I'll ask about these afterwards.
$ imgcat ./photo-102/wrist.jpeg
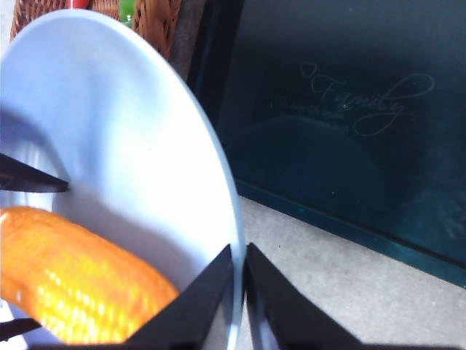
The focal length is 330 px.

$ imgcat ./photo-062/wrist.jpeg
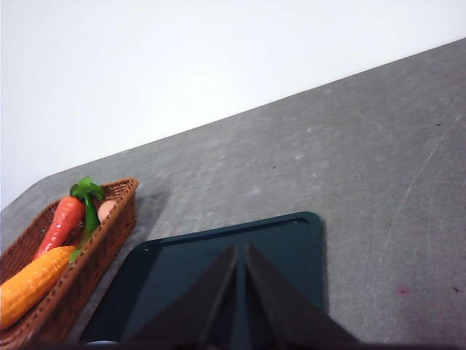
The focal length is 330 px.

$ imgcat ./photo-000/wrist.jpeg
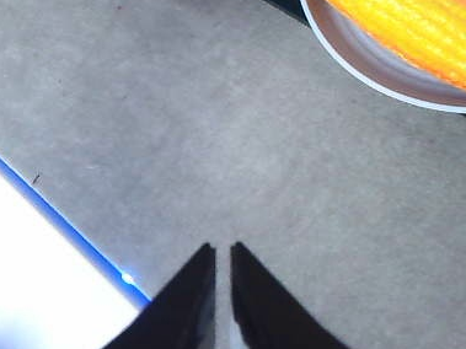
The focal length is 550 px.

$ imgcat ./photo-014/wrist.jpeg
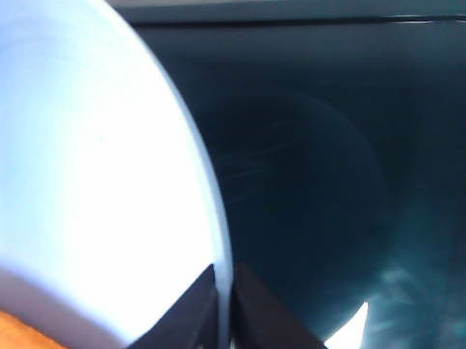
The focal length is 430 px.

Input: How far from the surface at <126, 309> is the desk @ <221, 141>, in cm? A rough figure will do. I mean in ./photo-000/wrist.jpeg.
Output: 13 centimetres.
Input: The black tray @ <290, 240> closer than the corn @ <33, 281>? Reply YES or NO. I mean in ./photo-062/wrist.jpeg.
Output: YES.
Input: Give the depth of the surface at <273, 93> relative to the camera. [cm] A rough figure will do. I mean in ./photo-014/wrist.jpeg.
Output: 20 centimetres.
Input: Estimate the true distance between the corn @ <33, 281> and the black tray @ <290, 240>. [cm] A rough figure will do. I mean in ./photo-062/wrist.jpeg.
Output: 34 centimetres.
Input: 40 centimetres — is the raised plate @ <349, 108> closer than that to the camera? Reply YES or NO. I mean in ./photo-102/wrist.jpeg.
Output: YES.
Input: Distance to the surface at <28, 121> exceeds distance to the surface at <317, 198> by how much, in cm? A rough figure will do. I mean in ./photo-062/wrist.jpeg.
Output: 50 centimetres.
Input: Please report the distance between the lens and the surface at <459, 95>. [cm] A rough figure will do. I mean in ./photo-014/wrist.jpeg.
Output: 17 centimetres.
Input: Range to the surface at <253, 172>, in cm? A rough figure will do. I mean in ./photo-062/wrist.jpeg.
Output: 51 centimetres.
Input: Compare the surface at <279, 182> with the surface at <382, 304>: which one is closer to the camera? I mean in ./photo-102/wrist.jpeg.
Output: The surface at <382, 304>.
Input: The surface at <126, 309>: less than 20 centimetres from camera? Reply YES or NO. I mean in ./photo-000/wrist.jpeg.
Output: NO.
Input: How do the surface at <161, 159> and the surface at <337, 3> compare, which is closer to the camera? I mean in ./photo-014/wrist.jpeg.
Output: The surface at <161, 159>.
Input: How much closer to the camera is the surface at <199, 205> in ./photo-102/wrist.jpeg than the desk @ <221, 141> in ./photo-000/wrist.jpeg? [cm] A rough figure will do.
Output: 23 centimetres.
